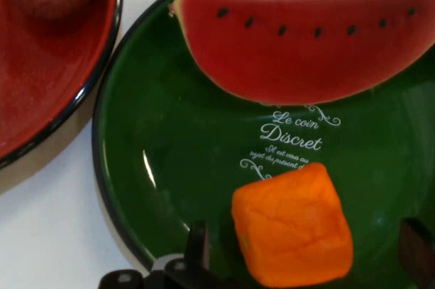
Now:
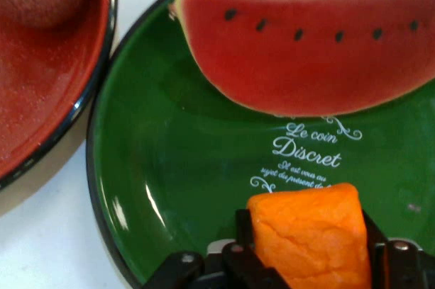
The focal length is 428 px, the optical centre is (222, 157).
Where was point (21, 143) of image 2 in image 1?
[32, 124]
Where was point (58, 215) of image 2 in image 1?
[64, 190]
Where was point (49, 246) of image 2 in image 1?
[55, 218]
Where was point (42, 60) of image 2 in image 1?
[52, 50]
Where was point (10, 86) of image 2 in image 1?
[22, 72]
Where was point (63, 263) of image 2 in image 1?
[67, 233]
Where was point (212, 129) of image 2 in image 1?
[206, 117]
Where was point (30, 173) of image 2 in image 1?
[39, 151]
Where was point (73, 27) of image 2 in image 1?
[82, 20]
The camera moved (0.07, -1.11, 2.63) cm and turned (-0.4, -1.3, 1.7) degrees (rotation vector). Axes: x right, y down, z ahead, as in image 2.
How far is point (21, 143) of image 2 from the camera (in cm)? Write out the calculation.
Same point in image 1: (32, 124)
Lens distortion: small
Corrected for the turn = (32, 124) rotated by (0.4, 1.3, -1.7) degrees = (42, 127)
Shift in x = 42 - 21 = 21 px
Pixels from centre = 42 - 222 = -180 px
Depth = (focal length * move right - pixels from centre * move ahead) / shift = (428 * 0.07 - (-180) * 2.63) / 21 = (29.96 - (-473.4)) / 21 = 503.36 / 21 = 24.0 cm
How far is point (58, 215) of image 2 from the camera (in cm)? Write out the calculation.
Same point in image 1: (64, 190)
Lens distortion: small
Corrected for the turn = (64, 190) rotated by (0.4, 1.3, -1.7) degrees = (76, 191)
Shift in y = 191 - 215 = -24 px
Pixels from centre = 191 - 157 = 34 px
Depth = (focal length * move down - pixels from centre * move ahead) / shift = (428 * (-1.11) - 34 * 2.63) / (-24) = (-475.08 - 89.42) / (-24) = -564.5 / (-24) = 23.5 cm
